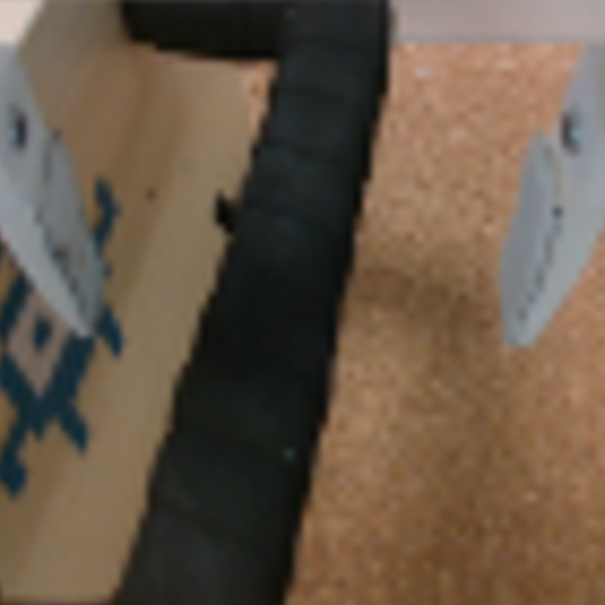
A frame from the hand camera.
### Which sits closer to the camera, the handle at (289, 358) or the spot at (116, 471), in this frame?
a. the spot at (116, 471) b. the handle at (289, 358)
b.

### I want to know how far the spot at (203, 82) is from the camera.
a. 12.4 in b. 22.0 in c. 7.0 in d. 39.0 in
a.

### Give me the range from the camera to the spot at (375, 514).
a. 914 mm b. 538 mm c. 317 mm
c.

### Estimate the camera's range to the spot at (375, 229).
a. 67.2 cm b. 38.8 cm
b.

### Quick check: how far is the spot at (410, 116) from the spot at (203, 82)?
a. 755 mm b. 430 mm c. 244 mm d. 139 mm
d.

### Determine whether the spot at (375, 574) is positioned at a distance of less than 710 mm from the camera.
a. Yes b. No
a.

